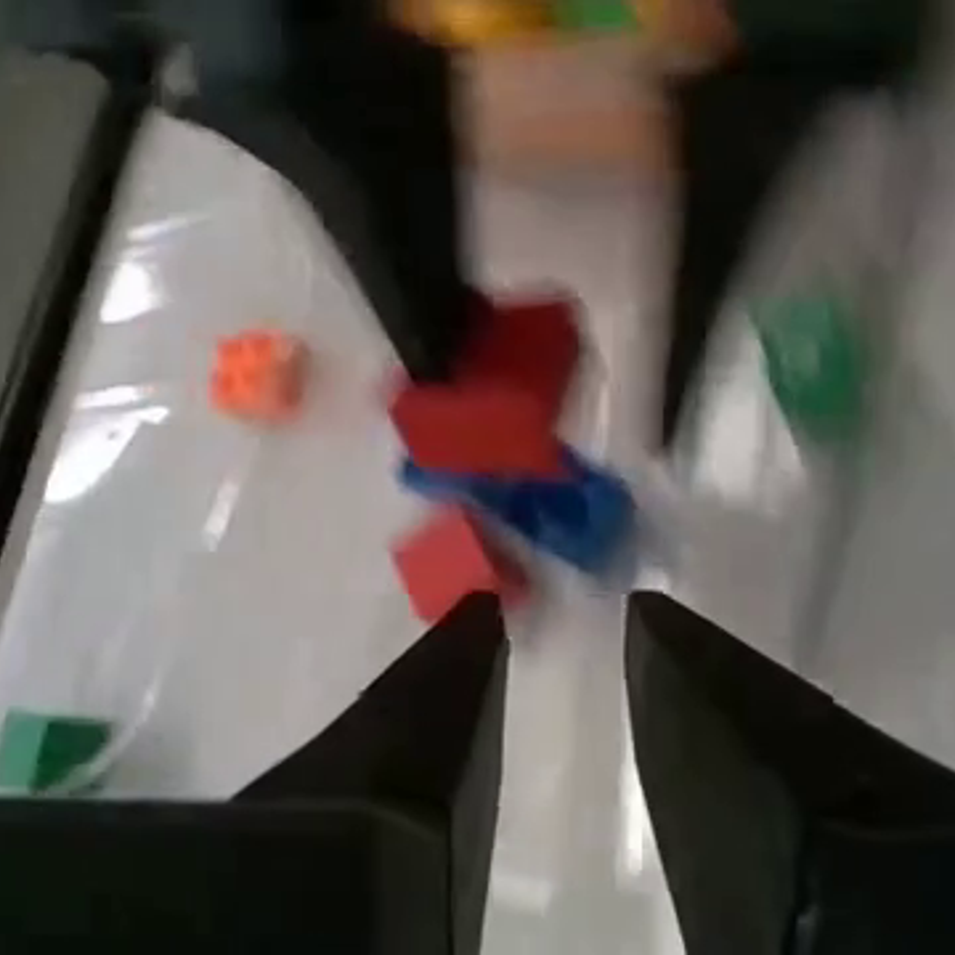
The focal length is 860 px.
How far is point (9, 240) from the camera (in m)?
2.348
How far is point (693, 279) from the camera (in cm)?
13.2
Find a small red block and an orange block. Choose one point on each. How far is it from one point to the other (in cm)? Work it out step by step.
Small red block: at (454, 566), depth ~ 27.2 cm
Orange block: at (258, 356), depth ~ 36.5 cm
Offset in the image plane ~ 11.6 cm
Depth offset = 36.5 - 27.2 = 9.3 cm
Distance = sqrt(offset in the image plane**2 + depth offset**2) = sqrt(11.6**2 + 9.3**2) = 14.9 cm
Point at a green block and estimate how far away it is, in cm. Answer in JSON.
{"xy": [46, 744], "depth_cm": 33.9}
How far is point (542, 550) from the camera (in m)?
0.268
